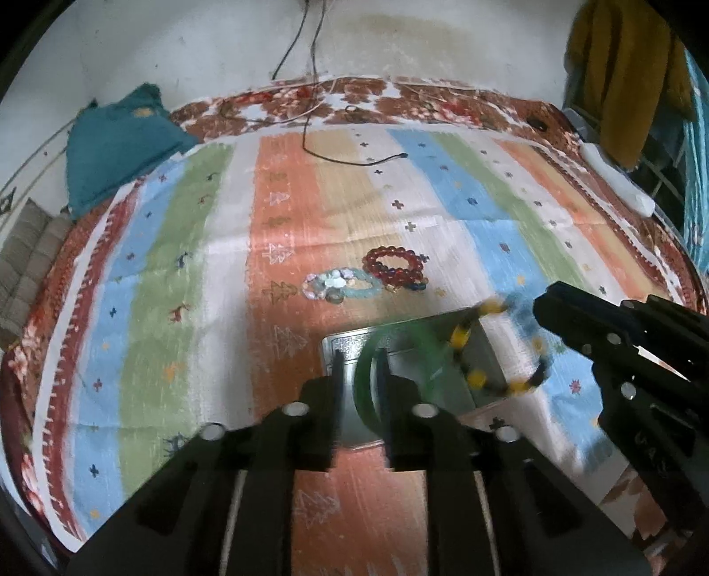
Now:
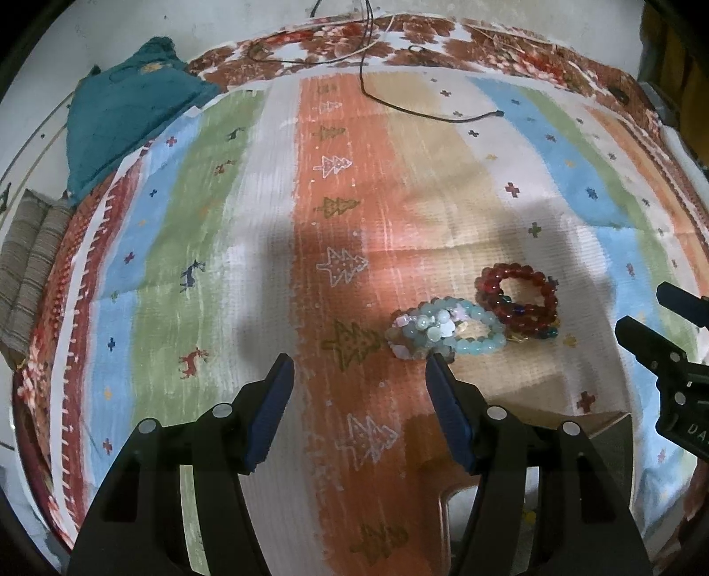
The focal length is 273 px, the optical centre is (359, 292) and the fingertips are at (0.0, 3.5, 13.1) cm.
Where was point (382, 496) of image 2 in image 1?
[296, 380]
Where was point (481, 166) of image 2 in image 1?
[377, 192]
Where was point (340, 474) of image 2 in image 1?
[268, 361]
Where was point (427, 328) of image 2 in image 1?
[325, 281]
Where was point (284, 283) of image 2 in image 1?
[242, 263]
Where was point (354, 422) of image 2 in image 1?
[278, 330]
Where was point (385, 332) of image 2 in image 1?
[300, 285]
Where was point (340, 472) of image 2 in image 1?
[268, 360]
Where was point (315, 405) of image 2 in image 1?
[255, 323]
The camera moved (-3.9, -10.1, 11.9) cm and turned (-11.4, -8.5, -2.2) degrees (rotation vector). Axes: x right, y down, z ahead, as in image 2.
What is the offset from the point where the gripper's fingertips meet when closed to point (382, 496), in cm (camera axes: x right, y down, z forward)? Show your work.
Same point in image 1: (296, 380)
Lens distortion: too large to triangulate
Depth by eye ~ 14.3 cm
Right of the camera ~ 1.5 cm
Down from the camera ~ 13.5 cm
Offset = (right, down, depth) - fingertips = (1.5, 13.5, 14.3) - (0.0, 3.5, 13.1) = (1.5, 10.0, 1.2) cm
If I closed now, would that point be between the fingertips? no
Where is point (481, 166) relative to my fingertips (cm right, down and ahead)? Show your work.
Same point in image 1: (377, 192)
Lens distortion: too large to triangulate
Depth by eye ~ 26.3 cm
Right of the camera ~ 13.8 cm
Down from the camera ~ -14.2 cm
Offset = (right, down, depth) - fingertips = (13.8, -14.2, 26.3) - (0.0, 3.5, 13.1) = (13.8, -17.7, 13.2) cm
If I closed now, would that point be between the fingertips? no
